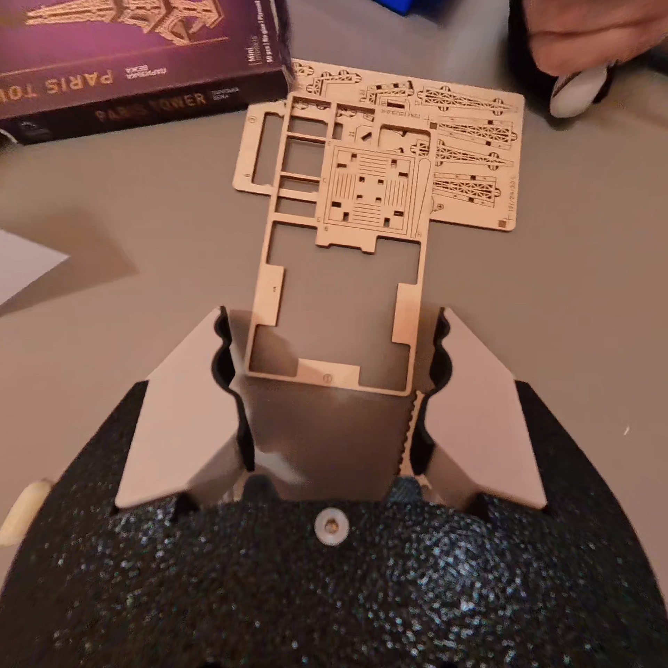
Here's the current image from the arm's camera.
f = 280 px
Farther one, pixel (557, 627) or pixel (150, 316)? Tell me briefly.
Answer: Pixel (150, 316) is farther.
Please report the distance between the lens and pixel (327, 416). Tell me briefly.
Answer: Somewhere near 15 cm.
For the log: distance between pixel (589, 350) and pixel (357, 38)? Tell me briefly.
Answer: Around 24 cm, point to point.
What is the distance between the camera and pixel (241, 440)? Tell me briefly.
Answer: 7 cm, roughly.
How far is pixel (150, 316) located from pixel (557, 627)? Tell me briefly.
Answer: I'd say 18 cm.
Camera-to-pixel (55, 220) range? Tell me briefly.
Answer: Roughly 16 cm.
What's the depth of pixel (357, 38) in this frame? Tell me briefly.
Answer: 18 cm.
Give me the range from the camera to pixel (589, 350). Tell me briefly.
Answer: 16 cm or so.
